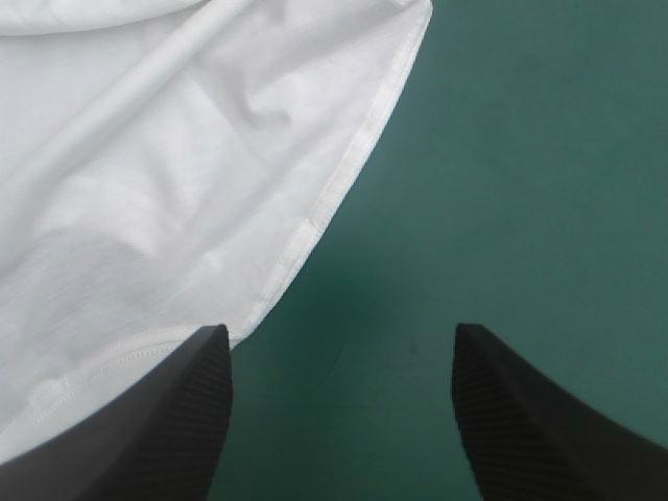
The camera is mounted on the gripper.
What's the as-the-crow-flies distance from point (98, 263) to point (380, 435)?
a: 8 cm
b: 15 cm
b
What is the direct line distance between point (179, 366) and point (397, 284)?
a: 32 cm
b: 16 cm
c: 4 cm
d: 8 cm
b
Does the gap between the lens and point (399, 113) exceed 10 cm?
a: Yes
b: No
a
